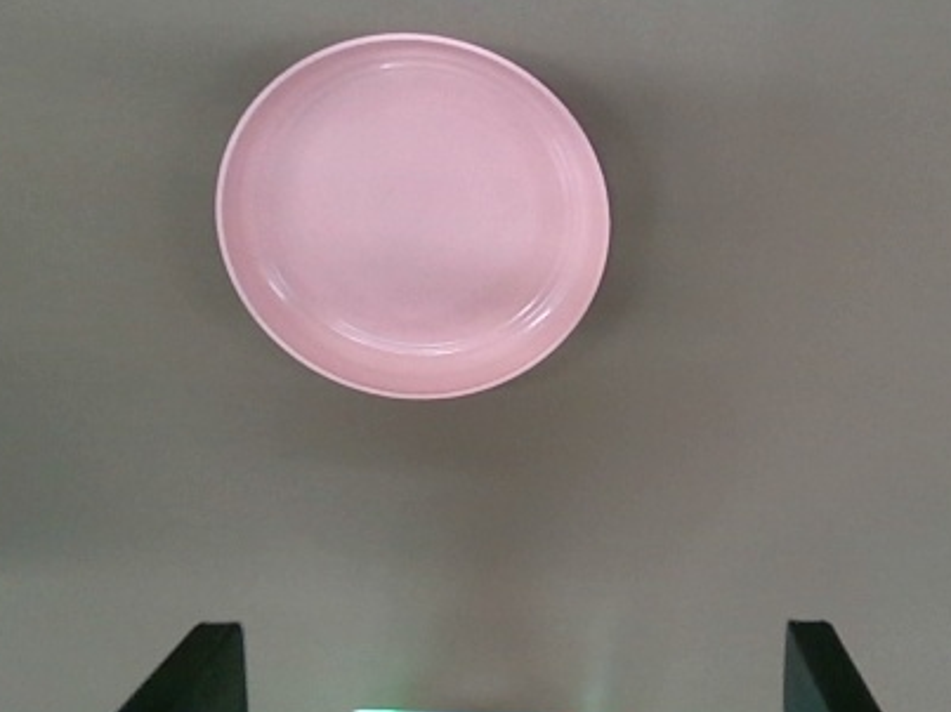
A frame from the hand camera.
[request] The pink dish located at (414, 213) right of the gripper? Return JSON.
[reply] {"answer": false}
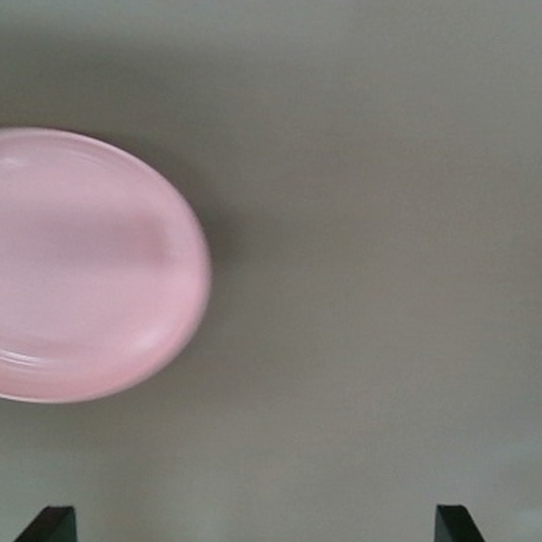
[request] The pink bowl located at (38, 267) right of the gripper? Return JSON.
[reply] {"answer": false}
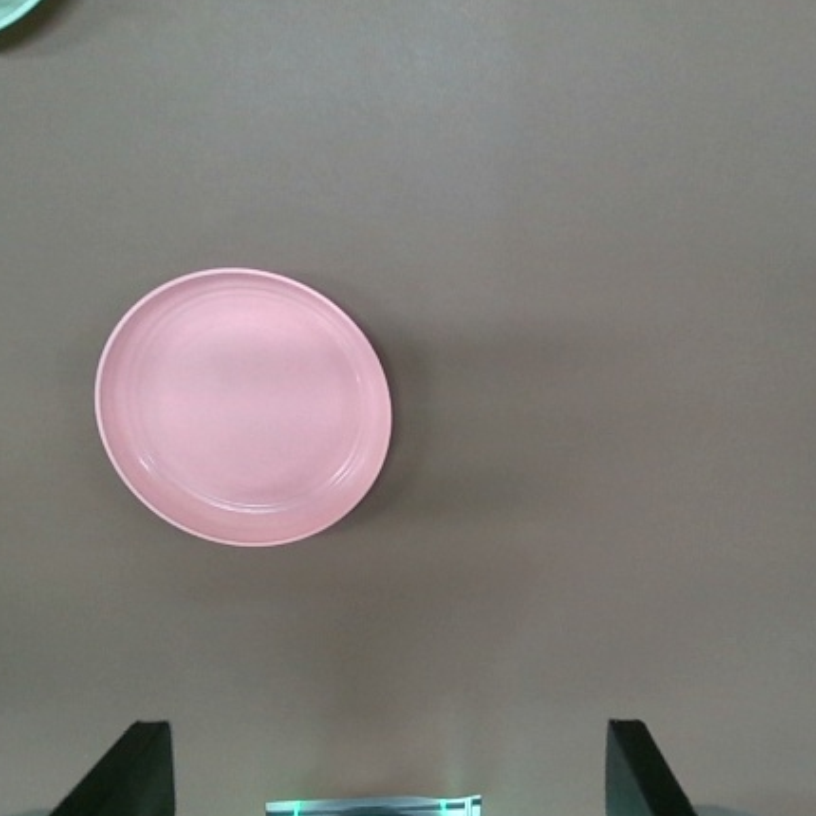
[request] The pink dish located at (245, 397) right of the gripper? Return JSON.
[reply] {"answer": false}
